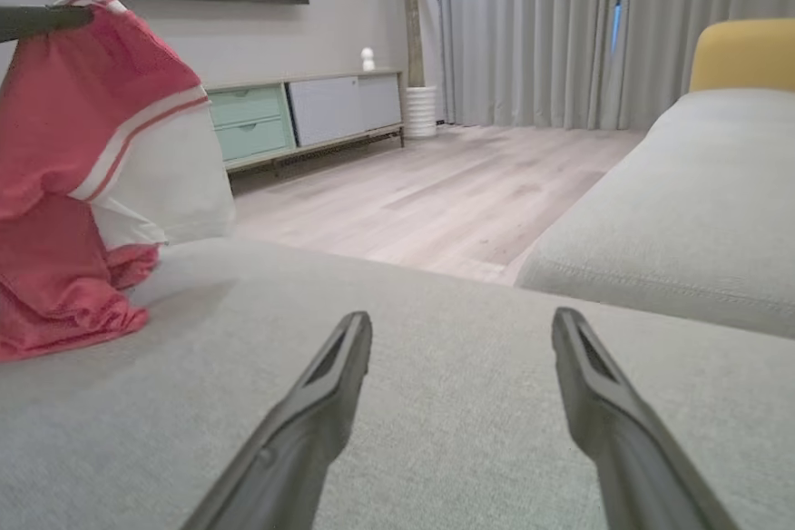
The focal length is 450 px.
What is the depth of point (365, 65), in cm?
293.1
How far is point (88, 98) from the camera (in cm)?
30.3
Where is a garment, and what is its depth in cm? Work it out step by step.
Pixel: (97, 182)
Endpoints: (35, 355), (161, 41)
Size in the image = sqrt((161 - 35)^2 + (355 - 41)^2) = 338 px
True size ≈ 24.4 cm
Depth = focal length * true size / size in the image = 450 * 24.4 / 338 = 32.5 cm
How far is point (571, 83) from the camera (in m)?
3.406
